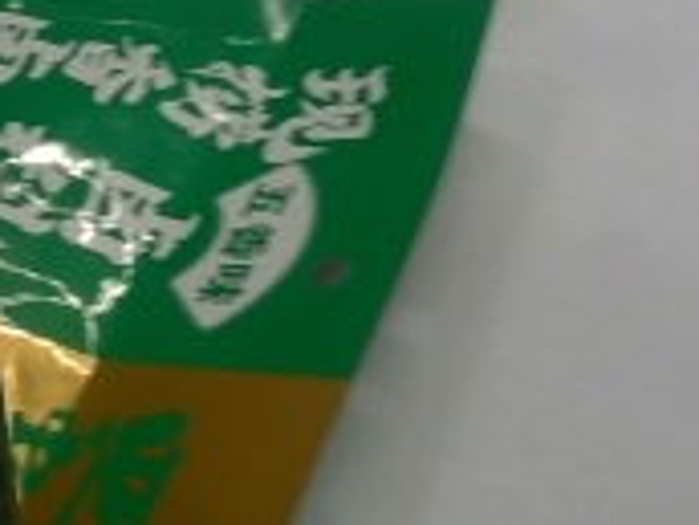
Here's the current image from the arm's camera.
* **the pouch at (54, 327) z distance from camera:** 16 centimeters
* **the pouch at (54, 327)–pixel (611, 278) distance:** 11 centimeters
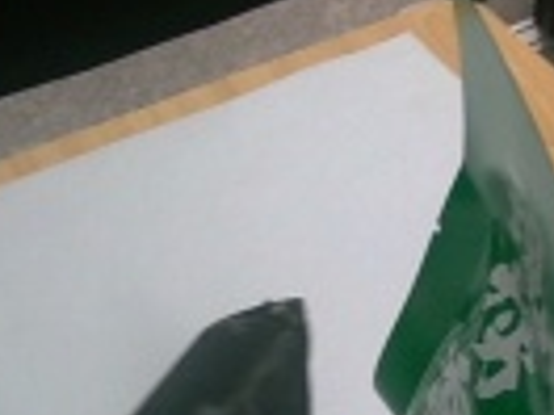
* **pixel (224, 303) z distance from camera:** 40 centimeters
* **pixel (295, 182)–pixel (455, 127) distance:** 9 centimeters
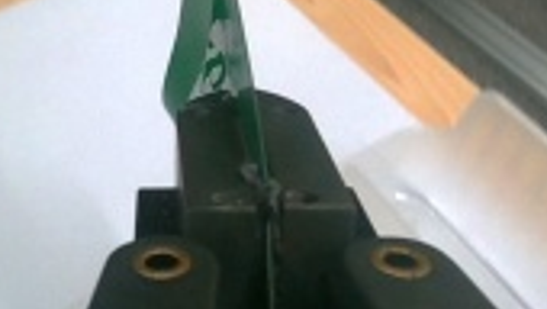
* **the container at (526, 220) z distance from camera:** 35 centimeters
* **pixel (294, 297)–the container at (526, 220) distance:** 29 centimeters
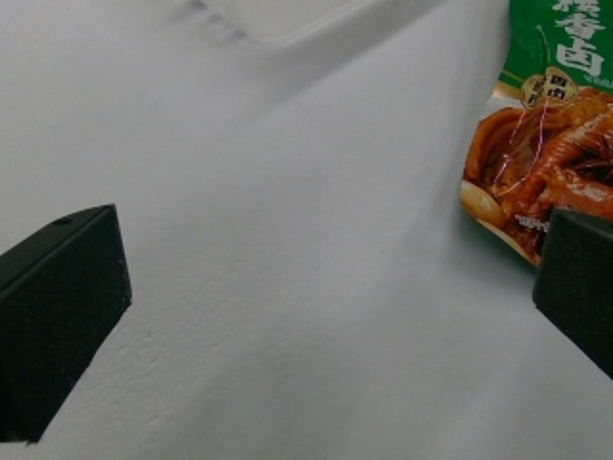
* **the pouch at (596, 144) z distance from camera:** 17 centimeters
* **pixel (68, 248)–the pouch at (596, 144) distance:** 19 centimeters
